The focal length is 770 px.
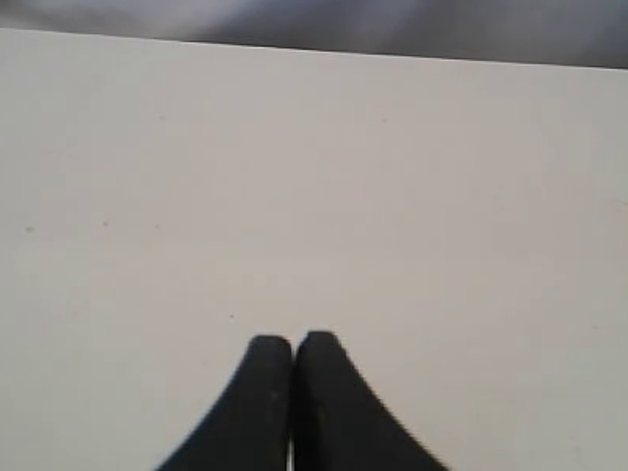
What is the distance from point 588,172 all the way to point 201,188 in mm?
263

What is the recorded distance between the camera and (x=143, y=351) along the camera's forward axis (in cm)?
36.8

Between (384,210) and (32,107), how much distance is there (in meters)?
0.28

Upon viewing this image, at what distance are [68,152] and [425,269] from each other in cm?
25.1

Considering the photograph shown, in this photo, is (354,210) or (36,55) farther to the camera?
(36,55)

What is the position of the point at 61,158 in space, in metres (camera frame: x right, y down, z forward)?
(-0.167, -0.051, 0.504)

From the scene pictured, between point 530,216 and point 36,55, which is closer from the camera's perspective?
point 530,216

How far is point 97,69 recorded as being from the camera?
0.62 metres

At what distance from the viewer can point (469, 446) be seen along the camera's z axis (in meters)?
0.34

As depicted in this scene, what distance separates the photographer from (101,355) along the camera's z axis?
364 millimetres

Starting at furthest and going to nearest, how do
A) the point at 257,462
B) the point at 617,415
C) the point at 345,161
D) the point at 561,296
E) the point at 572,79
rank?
1. the point at 572,79
2. the point at 345,161
3. the point at 561,296
4. the point at 617,415
5. the point at 257,462

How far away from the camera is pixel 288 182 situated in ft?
1.64

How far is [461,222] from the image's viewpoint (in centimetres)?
47.5

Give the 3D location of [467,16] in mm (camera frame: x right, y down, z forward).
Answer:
(171, -244, 861)

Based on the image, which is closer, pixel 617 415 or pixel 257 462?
pixel 257 462

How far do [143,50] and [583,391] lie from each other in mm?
459

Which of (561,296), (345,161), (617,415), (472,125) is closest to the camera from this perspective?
(617,415)

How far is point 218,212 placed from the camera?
46.6 centimetres

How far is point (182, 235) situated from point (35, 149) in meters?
0.14

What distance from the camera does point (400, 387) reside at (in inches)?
14.26

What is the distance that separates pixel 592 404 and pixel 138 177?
0.969 feet

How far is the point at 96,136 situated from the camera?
53.0 centimetres

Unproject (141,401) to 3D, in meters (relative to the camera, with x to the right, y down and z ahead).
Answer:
(-0.077, 0.074, 0.344)
